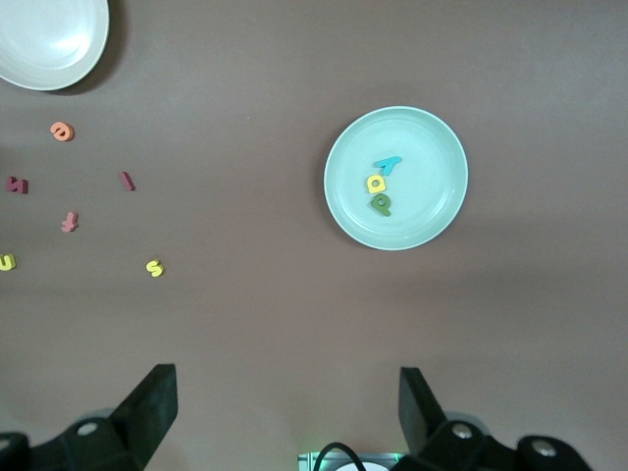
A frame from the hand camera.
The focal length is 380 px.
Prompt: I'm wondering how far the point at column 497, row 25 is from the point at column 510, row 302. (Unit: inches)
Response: 15.8 inches

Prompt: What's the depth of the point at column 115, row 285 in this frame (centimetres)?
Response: 59.9 centimetres

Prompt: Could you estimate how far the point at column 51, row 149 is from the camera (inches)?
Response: 21.5 inches

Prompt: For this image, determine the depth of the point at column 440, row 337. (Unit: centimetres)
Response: 61.1 centimetres

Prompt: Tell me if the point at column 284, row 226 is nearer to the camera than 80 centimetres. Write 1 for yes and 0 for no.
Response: 1

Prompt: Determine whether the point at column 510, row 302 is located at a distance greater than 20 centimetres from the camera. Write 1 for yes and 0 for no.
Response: 1

